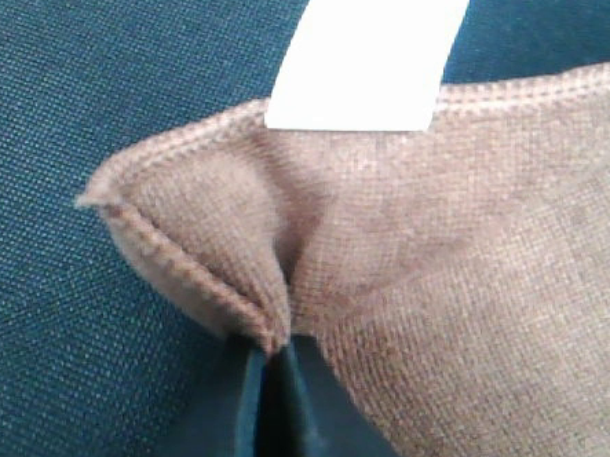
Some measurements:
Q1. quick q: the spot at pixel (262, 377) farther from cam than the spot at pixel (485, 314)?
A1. No.

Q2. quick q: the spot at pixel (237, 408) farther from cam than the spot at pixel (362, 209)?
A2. No.

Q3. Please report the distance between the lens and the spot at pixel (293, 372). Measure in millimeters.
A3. 101

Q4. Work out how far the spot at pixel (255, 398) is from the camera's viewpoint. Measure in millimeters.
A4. 95

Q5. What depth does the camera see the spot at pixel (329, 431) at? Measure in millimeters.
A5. 86

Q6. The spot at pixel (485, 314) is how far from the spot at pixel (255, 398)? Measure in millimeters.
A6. 61

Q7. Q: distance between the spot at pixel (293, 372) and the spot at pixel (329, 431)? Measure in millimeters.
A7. 16

